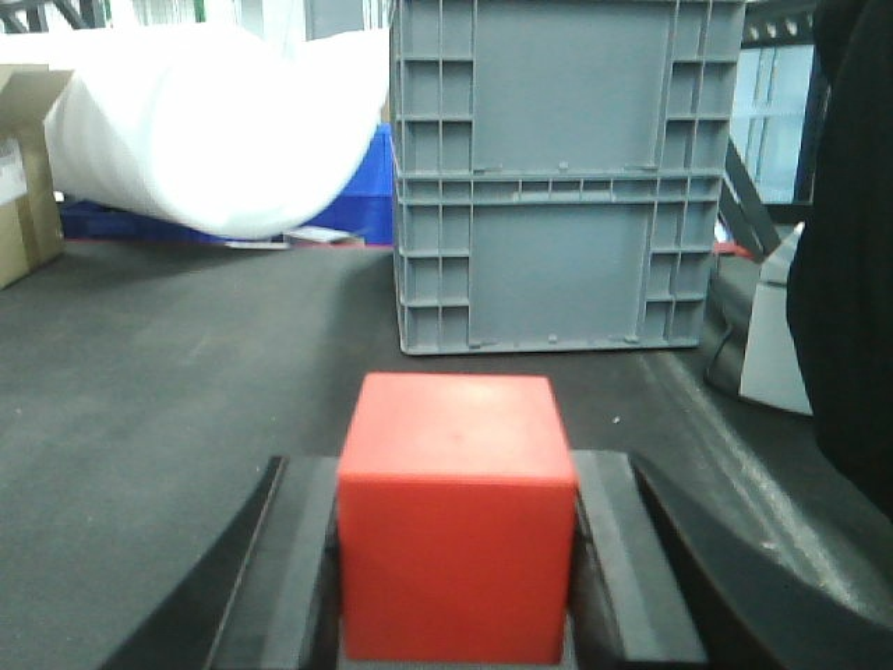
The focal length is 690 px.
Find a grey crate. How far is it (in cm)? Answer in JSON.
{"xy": [509, 87], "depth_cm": 78.4}
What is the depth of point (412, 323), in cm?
86.3
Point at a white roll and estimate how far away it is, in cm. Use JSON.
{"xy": [190, 126], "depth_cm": 115.4}
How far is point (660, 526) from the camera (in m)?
0.090
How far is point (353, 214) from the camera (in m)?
1.749
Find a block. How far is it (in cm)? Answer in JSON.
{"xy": [456, 478], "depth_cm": 9.1}
